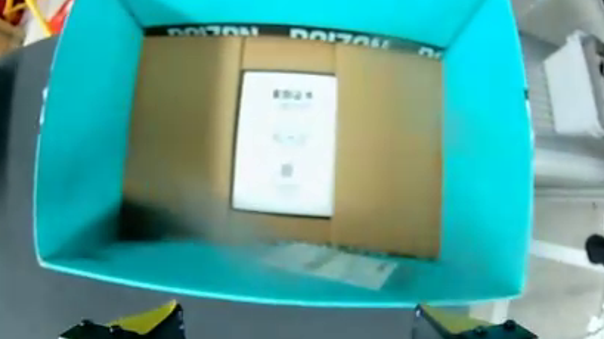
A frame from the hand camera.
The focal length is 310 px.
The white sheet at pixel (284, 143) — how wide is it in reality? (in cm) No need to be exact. 11
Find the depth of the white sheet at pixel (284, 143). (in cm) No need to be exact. 34
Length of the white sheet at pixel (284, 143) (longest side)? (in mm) 163
